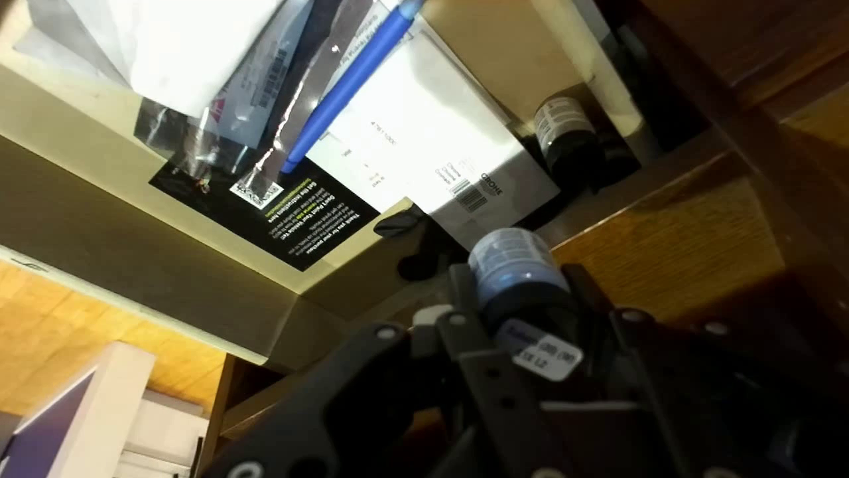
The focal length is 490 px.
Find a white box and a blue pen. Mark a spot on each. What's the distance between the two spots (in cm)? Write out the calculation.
White box: at (425, 133), depth: about 30.2 cm
Blue pen: at (349, 87), depth: about 27.2 cm
Gap in the image plane: about 4.6 cm
Depth gap = 30.2 - 27.2 = 3.0 cm
Distance = sqrt(gap in the image plane^2 + depth gap^2) = sqrt(4.6^2 + 3.0^2) = 5.5 cm
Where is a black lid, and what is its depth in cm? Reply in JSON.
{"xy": [527, 302], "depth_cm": 13.9}
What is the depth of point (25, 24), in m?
0.244
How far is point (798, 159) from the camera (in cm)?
16.4
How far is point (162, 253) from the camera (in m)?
0.335
